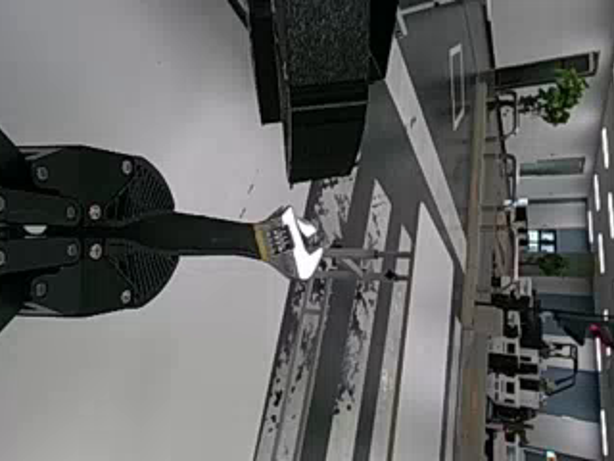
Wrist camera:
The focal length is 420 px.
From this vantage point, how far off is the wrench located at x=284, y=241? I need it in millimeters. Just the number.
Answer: 255
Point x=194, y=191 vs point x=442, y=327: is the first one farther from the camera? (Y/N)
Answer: N
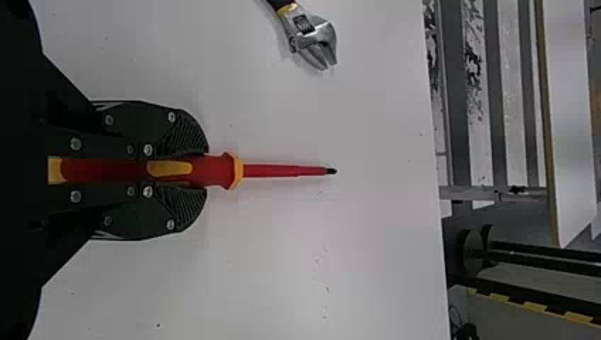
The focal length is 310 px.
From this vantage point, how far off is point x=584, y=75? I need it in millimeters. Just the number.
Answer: 1121
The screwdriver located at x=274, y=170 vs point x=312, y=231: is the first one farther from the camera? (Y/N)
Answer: N
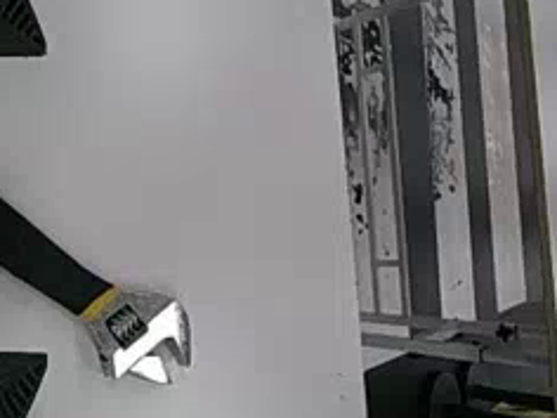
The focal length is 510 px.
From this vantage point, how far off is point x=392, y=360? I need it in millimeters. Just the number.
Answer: 2030
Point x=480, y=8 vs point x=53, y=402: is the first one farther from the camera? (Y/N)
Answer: Y
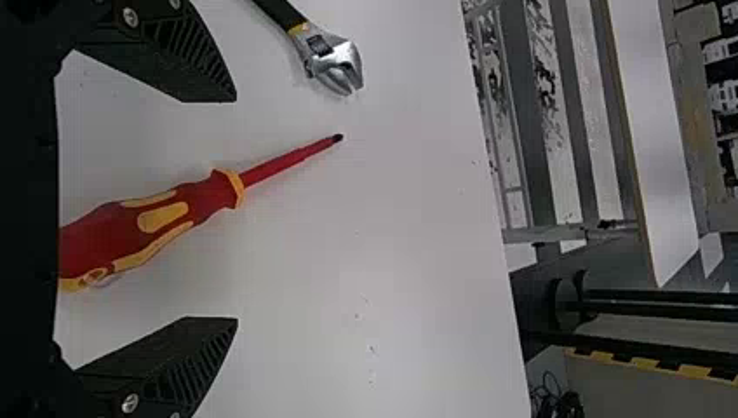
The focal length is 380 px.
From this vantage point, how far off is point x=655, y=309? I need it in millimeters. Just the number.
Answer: 1796
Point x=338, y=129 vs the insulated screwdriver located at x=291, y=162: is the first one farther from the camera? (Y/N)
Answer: Y
